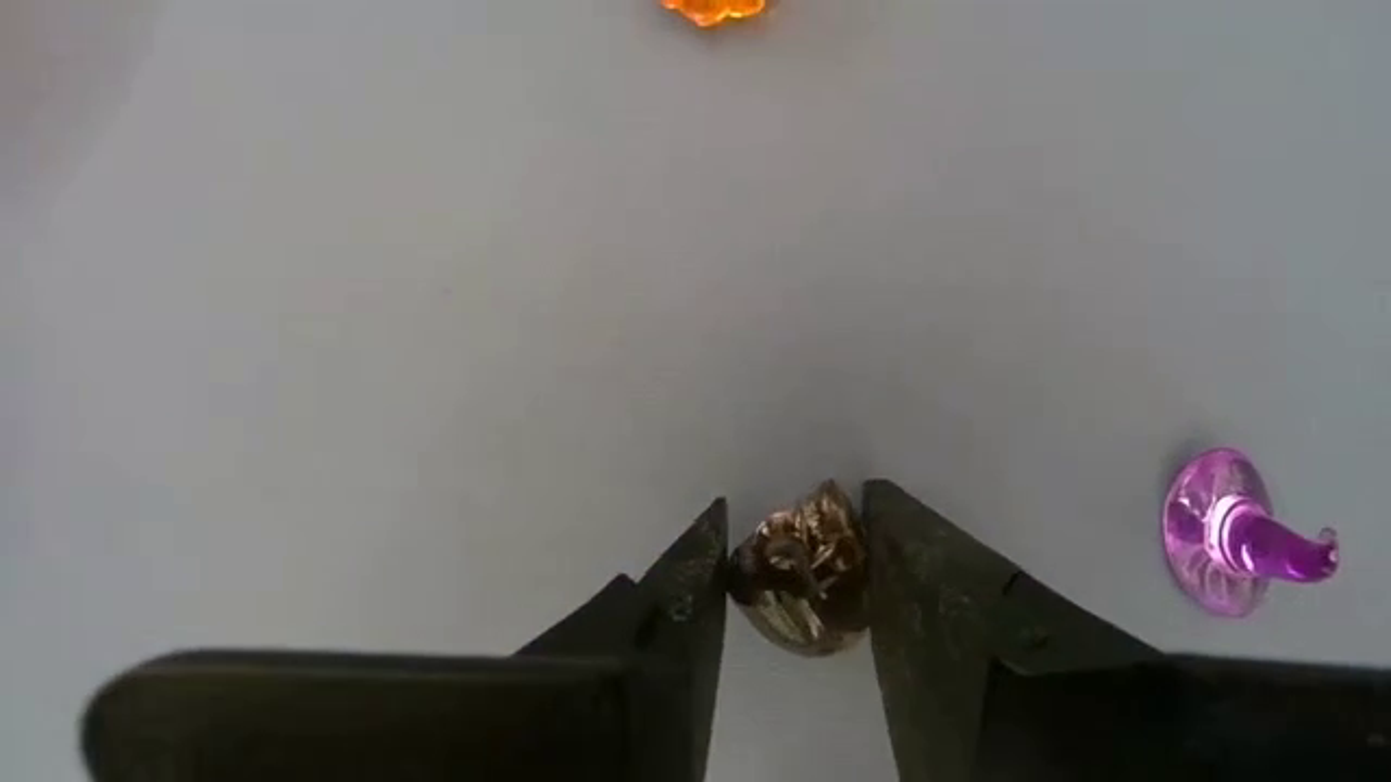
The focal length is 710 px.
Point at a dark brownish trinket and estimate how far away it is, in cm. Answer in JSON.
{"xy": [803, 559], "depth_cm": 10.1}
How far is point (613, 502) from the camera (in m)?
0.113
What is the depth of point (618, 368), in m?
0.113
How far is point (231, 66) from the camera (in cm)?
12.0
